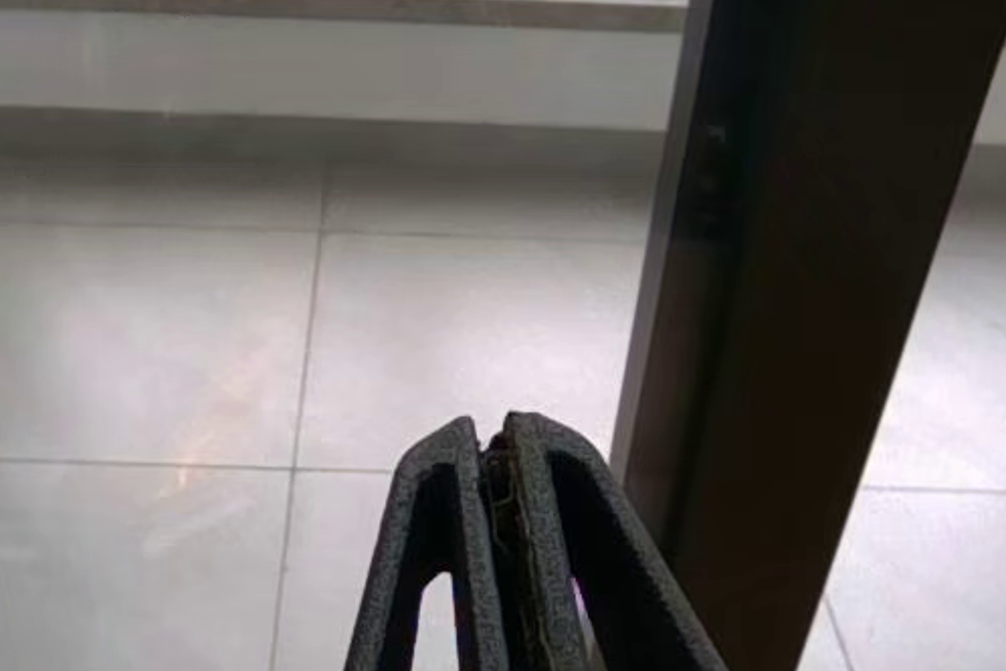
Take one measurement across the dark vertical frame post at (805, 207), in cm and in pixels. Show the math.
Actual span ≈ 12.3 cm
Opposite edges: (665, 161), (934, 249)
Span in the image = √((934 - 665)² + (249 - 161)²) = 283 px
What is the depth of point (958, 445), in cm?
165.0
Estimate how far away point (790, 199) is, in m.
0.554
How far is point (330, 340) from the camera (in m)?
1.807
